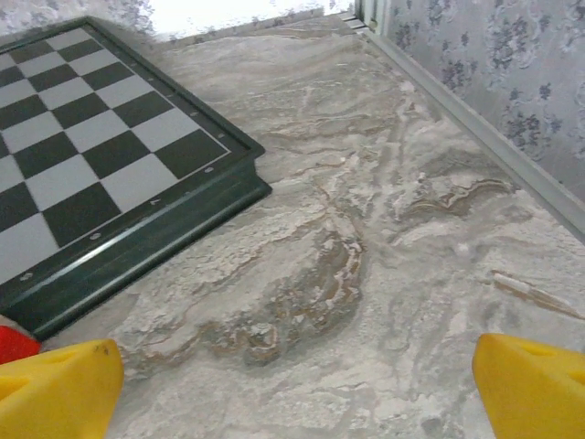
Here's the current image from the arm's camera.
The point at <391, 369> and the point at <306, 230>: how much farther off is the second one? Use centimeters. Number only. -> 6.2
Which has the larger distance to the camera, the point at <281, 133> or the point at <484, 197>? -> point at <281, 133>
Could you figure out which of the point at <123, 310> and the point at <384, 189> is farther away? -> point at <384, 189>
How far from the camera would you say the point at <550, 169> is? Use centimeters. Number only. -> 32.0
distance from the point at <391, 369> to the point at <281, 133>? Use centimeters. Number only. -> 21.6
